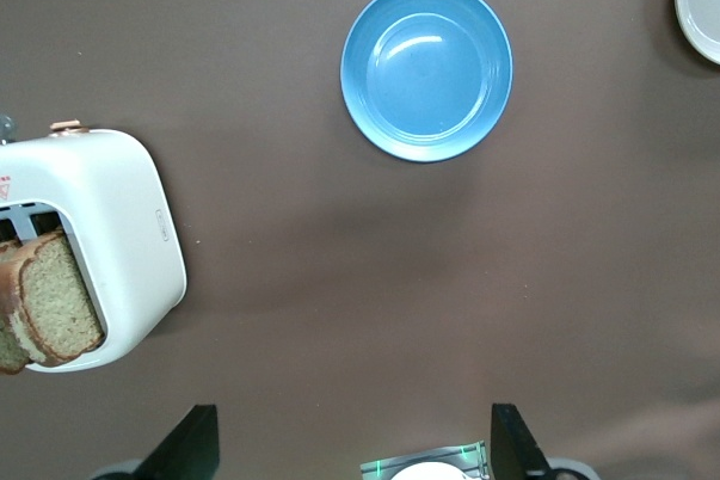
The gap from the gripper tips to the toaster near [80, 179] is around 37.9 cm.
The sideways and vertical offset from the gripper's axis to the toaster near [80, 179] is 26.5 cm left and 9.3 cm up.
